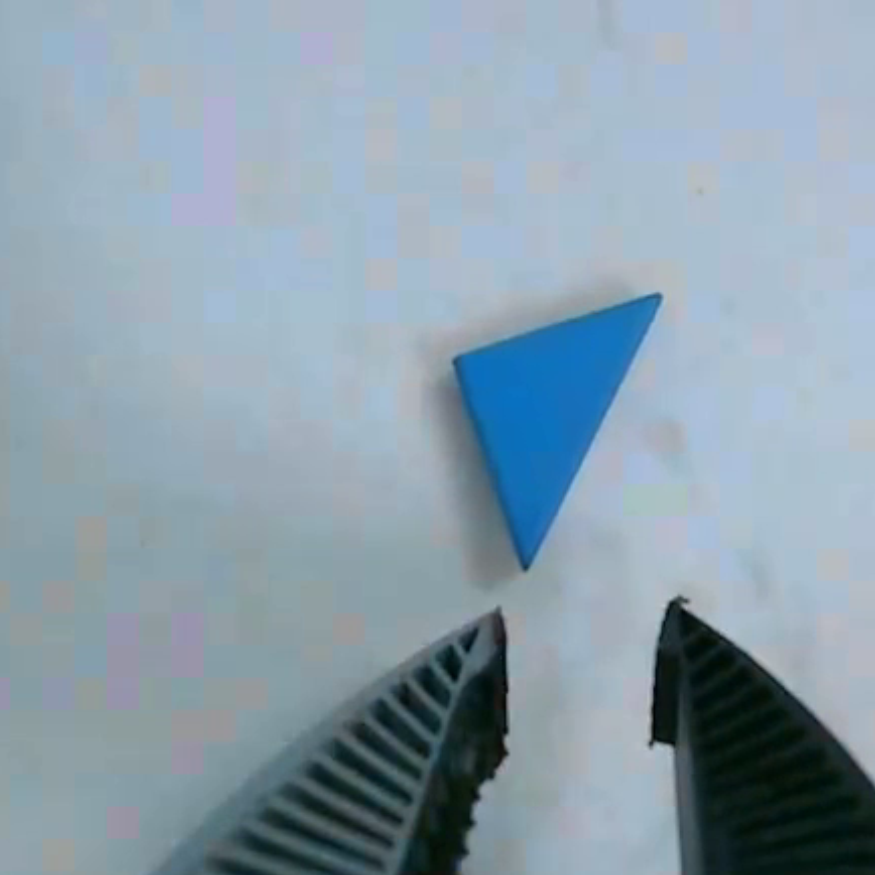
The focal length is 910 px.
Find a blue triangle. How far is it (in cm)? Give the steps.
Pixel: (549, 412)
Edge pixels: (454, 364), (595, 433)
Apparent size = √((595 − 454)² + (433 − 364)²) = 157 px
Actual size ≈ 2.3 cm
Distance = focal length × actual size ÷ apparent size = 910 × 2.3 ÷ 157 = 13.3 cm
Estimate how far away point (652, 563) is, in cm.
14.2
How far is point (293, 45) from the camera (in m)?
0.139
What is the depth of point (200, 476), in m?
0.136
